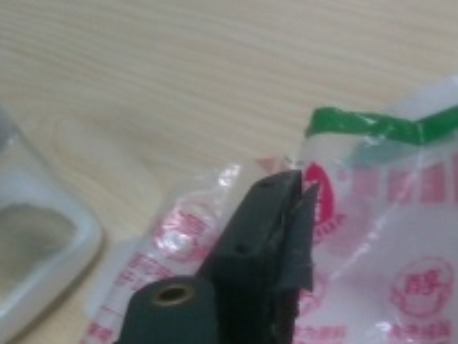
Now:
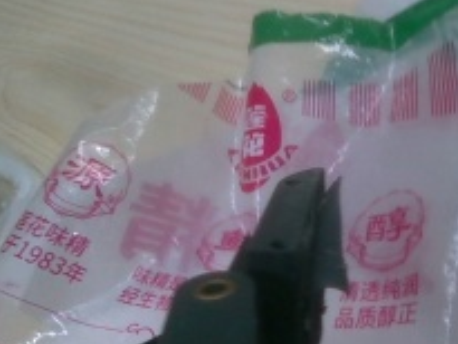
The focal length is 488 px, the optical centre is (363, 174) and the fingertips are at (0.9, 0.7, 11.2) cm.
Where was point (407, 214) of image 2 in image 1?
[439, 276]
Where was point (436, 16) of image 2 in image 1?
out of view
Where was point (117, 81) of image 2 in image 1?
[162, 139]
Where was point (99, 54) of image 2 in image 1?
[145, 113]
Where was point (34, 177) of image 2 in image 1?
[93, 220]
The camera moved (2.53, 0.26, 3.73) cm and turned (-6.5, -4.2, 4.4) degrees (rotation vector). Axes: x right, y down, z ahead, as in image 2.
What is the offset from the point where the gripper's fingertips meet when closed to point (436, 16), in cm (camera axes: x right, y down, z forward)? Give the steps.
Same point in image 1: out of view, so can't triangulate
Estimated depth ≈ 14.0 cm
Right of the camera = (x - centre x) * depth / focal length = (436 - 363) * 14.0 / 488 = 2.1 cm
Down from the camera = (y - centre y) * depth / focal length = (16 - 174) * 14.0 / 488 = -4.5 cm
Offset = (right, down, depth) - fingertips = (2.1, -4.5, 14.0) - (0.9, 0.7, 11.2) = (1.2, -5.2, 2.8) cm
Would closing now pinch that exact spot? no
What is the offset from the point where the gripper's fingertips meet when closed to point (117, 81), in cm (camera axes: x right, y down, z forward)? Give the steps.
Same point in image 1: (162, 139)
Lens distortion: small
Without the rotation = (162, 139) rotated by (6.5, 4.2, -4.4) degrees = (196, 98)
Parallax in x = 196 - 117 = 79 px
Pixels from centre = 196 - 363 = -167 px
Depth = (focal length * move right - pixels from centre * move ahead) / parallax = (488 * 2.53 - (-167) * 3.73) / 79 = (1234.64 - (-622.91)) / 79 = 1857.55 / 79 = 23.5 cm
Right of the camera = (x - centre x) * depth / focal length = (117 - 363) * 23.5 / 488 = -11.8 cm
Down from the camera = (y - centre y) * depth / focal length = (81 - 174) * 23.5 / 488 = -4.5 cm
Offset = (right, down, depth) - fingertips = (-11.8, -4.5, 23.5) - (0.9, 0.7, 11.2) = (-12.7, -5.2, 12.3) cm
Would closing now pinch that exact spot? no
